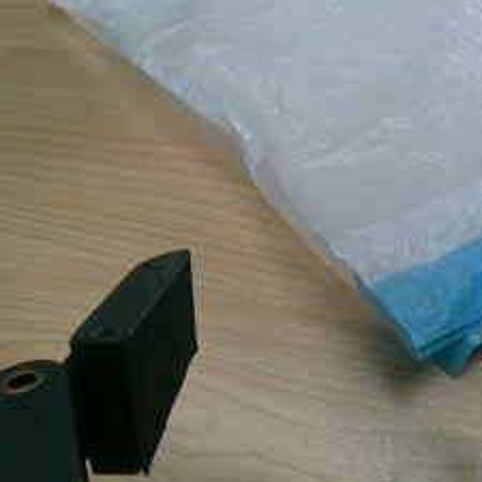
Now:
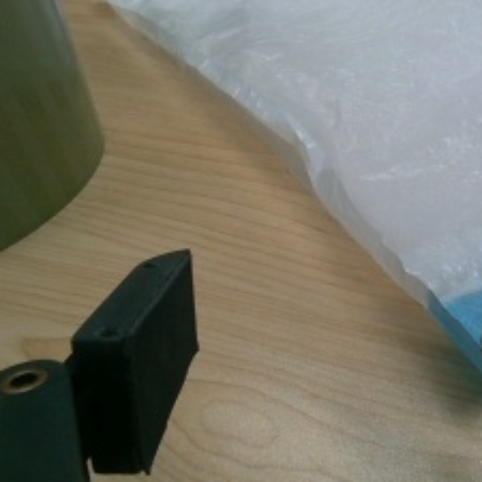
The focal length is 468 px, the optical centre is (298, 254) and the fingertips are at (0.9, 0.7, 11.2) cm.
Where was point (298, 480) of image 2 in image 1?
[233, 466]
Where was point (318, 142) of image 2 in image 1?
[256, 133]
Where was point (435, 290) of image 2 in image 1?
[363, 271]
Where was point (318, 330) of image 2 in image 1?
[256, 319]
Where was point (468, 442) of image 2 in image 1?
[399, 417]
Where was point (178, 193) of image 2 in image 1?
[125, 193]
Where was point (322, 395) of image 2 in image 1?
[258, 381]
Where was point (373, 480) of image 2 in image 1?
[307, 461]
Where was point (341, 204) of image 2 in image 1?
[277, 193]
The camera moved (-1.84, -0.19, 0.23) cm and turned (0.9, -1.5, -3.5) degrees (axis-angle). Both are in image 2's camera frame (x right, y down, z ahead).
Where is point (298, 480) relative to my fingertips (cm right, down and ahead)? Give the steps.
Match in image 1: (233, 466)
Lens distortion: small
Without the rotation = (233, 466) rotated by (-0.9, 1.5, 3.5) degrees = (232, 470)
Parallax in x = 232 − 298 = -66 px
Pixels from centre = 232 − 298 = -66 px
Depth = (focal length × move right − pixels from centre × move ahead) / parallax = (468 × (-1.84) − (-66) × 0.23) / (-66) = (-861.12 − (-15.18)) / (-66) = -845.94 / (-66) = 12.8 cm
Right of the camera = (x − centre x) × depth / focal length = (298 − 298) × 12.8 / 468 = 0.0 cm
Down from the camera = (y − centre y) × depth / focal length = (480 − 254) × 12.8 / 468 = 6.2 cm
From the fingertips = (right, down, depth) − fingertips = (0.0, 6.2, 12.8) − (0.9, 0.7, 11.2) = (-0.9, 5.5, 1.6) cm
Would closing now pinch that exact spot? no
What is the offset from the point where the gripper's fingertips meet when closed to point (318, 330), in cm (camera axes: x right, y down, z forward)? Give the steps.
Match in image 1: (256, 319)
Lens distortion: small
Without the rotation = (256, 319) rotated by (-0.9, 1.5, 3.5) degrees = (264, 324)
Parallax in x = 264 − 318 = -54 px
Pixels from centre = 264 − 298 = -34 px
Depth = (focal length × move right − pixels from centre × move ahead) / parallax = (468 × (-1.84) − (-34) × 0.23) / (-54) = (-861.12 − (-7.82)) / (-54) = -853.3 / (-54) = 15.8 cm
Right of the camera = (x − centre x) × depth / focal length = (318 − 298) × 15.8 / 468 = 0.7 cm
Down from the camera = (y − centre y) × depth / focal length = (330 − 254) × 15.8 / 468 = 2.6 cm
From the fingertips = (right, down, depth) − fingertips = (0.7, 2.6, 15.8) − (0.9, 0.7, 11.2) = (-0.2, 1.9, 4.6) cm
Would closing now pinch that exact spot? no
